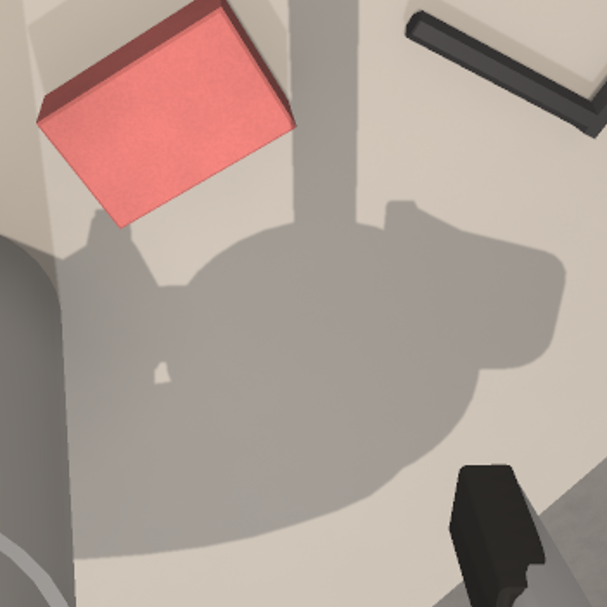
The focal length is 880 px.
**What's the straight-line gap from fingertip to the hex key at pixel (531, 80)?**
13.3 centimetres.

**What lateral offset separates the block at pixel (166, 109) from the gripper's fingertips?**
Left: 1.1 centimetres.

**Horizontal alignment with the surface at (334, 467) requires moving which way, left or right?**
Right.

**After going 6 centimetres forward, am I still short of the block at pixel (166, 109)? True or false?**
True.

